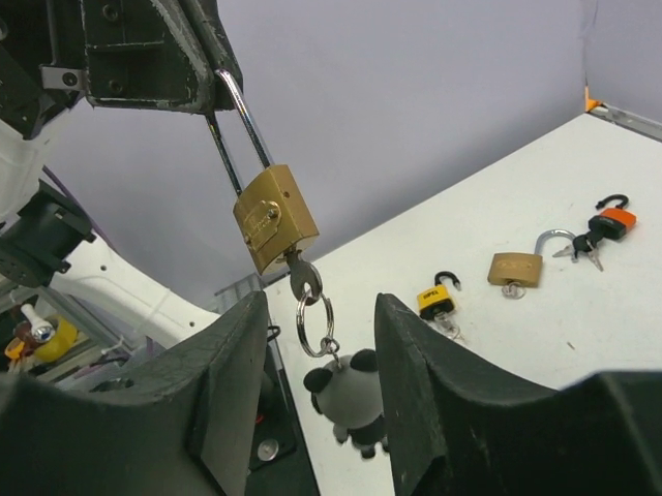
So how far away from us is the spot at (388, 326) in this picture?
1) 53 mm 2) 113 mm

2)

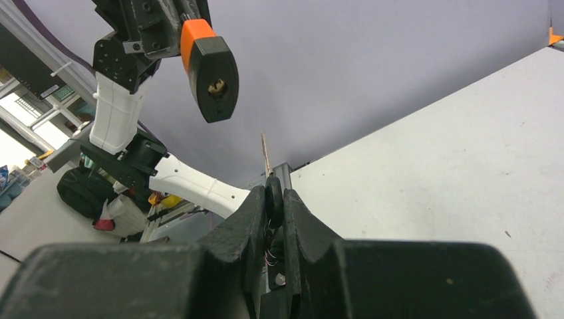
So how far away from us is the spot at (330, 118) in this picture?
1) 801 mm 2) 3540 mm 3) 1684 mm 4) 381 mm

1)

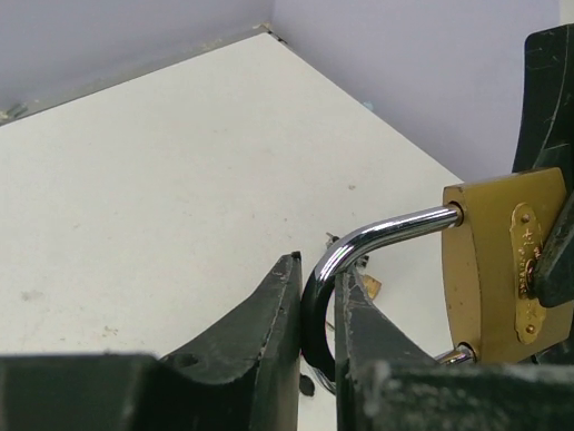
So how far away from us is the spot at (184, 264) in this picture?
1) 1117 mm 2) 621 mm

2)

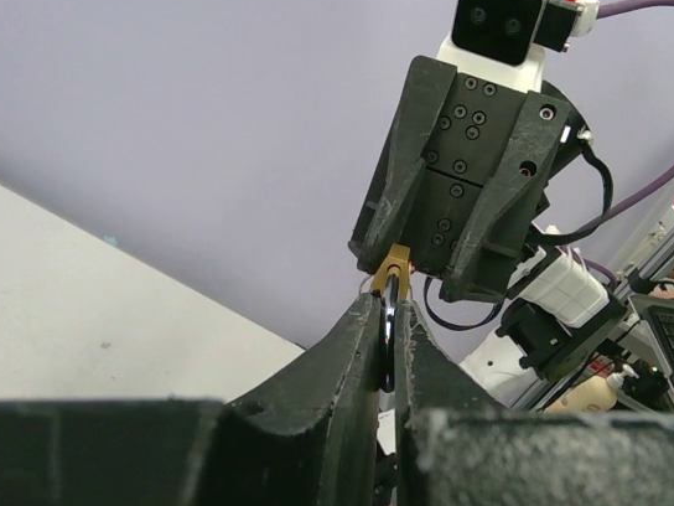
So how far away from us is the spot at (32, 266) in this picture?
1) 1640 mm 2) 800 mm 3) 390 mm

2)

